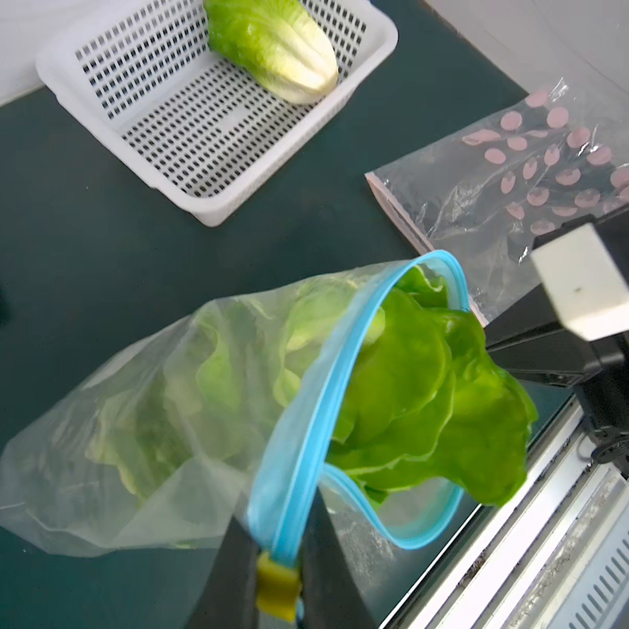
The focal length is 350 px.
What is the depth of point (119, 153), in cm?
33.9
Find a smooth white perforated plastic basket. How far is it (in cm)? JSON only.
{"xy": [177, 110], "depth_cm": 48.2}
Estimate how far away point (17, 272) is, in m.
0.399
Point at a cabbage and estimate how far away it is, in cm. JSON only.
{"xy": [268, 35], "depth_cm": 43.1}
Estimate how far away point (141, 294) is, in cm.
40.3
